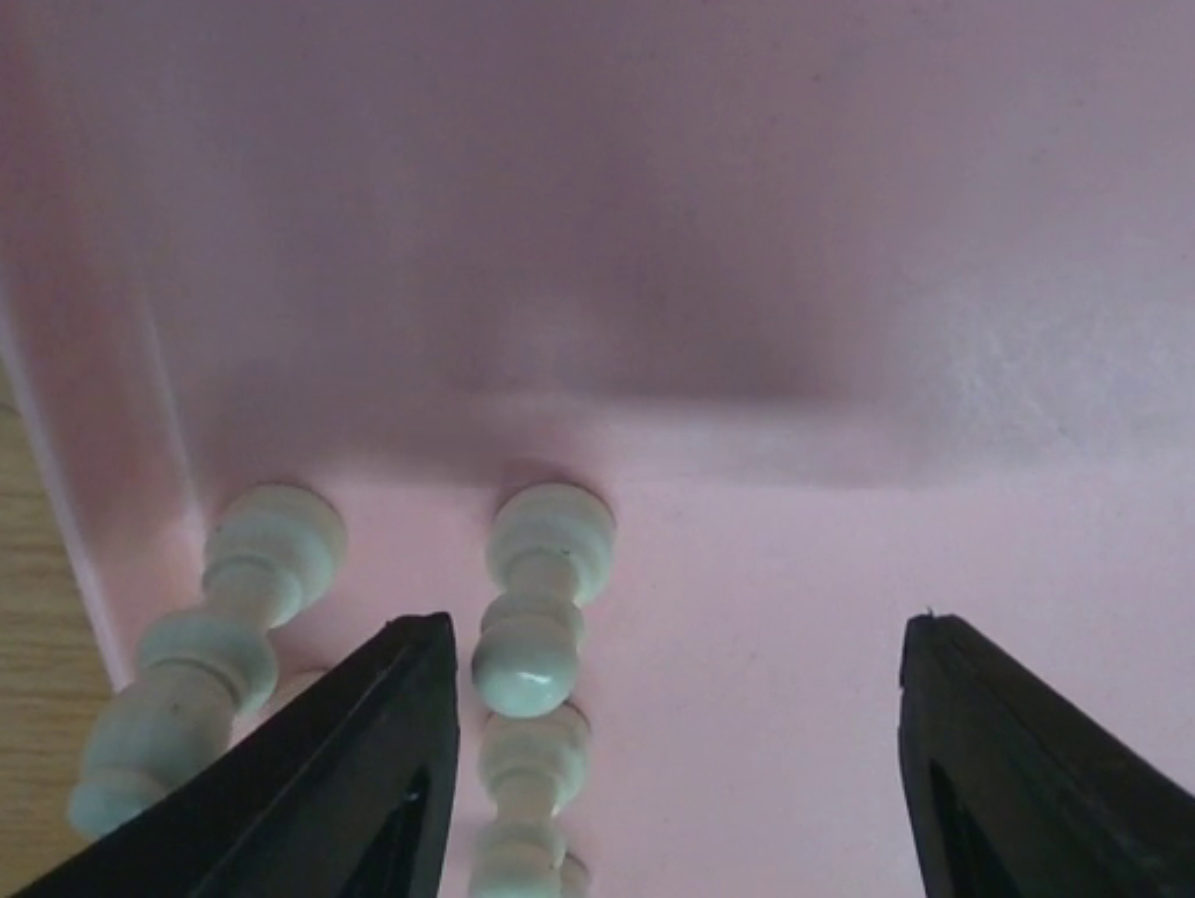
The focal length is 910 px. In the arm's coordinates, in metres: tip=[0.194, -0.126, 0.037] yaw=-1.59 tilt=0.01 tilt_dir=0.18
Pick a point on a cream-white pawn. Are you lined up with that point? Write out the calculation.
Cream-white pawn: at (273, 554)
Spot straight below the gripper: (682, 530)
Error right in the image ≈ -0.050 m
Error up in the image ≈ 0.002 m
Image right, in the arm's axes = (cos(yaw), sin(yaw)) = (cos(-1.59), sin(-1.59)) = (-0.019, -1.000)
Image up, in the arm's axes = (-sin(yaw), cos(yaw)) = (1.000, -0.019)
Move = error right × image right + error up × image up = -0.050 × (-0.019, -1.000) + 0.002 × (1.000, -0.019) = (0.003, 0.050) m
Goal = tip + move = (0.194, -0.126) + (0.003, 0.050) = (0.197, -0.076) m
Length of the move = √(0.003² + 0.050²) = 0.050 m
Lined up (within 0.02 m)? 0.050 ≥ 0.02, so no
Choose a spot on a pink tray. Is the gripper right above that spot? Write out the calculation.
Pink tray: at (886, 177)
Spot straight below the gripper: (682, 530)
Error right in the image ≈ 0.022 m
Error up in the image ≈ 0.046 m
Image right, in the arm's axes = (cos(yaw), sin(yaw)) = (cos(-1.59), sin(-1.59)) = (-0.019, -1.000)
Image up, in the arm's axes = (-sin(yaw), cos(yaw)) = (1.000, -0.019)
Move = error right × image right + error up × image up = 0.022 × (-0.019, -1.000) + 0.046 × (1.000, -0.019) = (0.046, -0.023) m
Goal = tip + move = (0.194, -0.126) + (0.046, -0.023) = (0.240, -0.149) m
Length of the move = √(0.046² + (-0.023)²) = 0.051 m
Lined up (within 0.02 m)? 0.051 ≥ 0.02, so no
